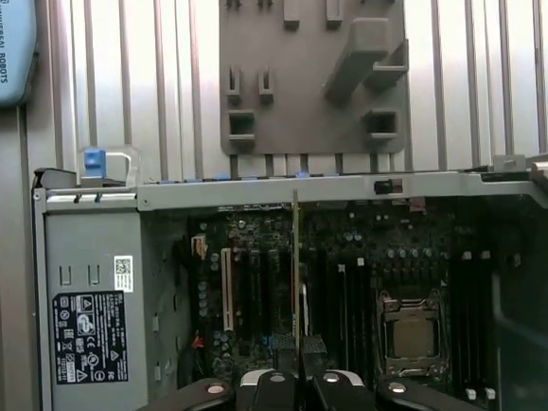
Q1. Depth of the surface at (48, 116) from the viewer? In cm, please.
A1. 41.9 cm

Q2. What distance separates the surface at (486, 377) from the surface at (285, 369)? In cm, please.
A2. 37.5 cm

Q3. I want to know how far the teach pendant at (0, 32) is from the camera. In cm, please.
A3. 38.2 cm

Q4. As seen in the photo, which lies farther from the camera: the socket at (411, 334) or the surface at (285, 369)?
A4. the socket at (411, 334)

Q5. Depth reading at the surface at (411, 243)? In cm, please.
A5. 40.9 cm

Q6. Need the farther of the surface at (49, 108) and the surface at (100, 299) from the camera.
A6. the surface at (49, 108)

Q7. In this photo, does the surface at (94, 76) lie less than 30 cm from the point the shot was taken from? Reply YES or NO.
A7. NO

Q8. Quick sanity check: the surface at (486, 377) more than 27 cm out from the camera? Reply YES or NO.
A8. YES

